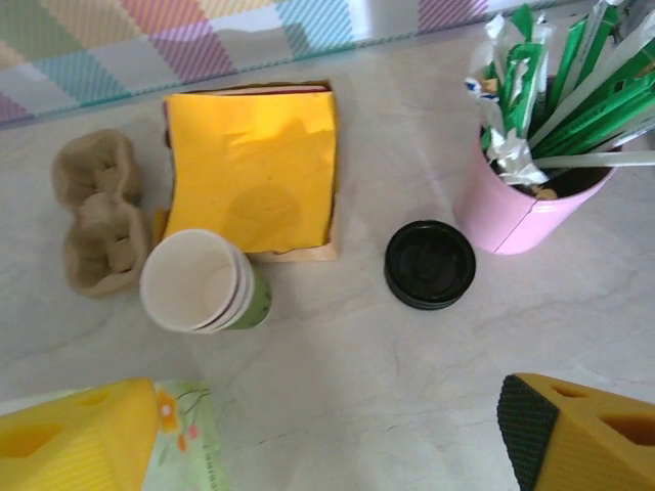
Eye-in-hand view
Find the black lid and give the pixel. (430, 264)
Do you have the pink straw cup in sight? Yes.
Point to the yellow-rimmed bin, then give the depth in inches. This photo doesn't show any yellow-rimmed bin.
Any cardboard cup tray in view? Yes.
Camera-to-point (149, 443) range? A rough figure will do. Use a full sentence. The camera is separated from point (149, 443) by 4 in.
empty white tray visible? No.
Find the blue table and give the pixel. I can't tell, because I don't see any blue table.
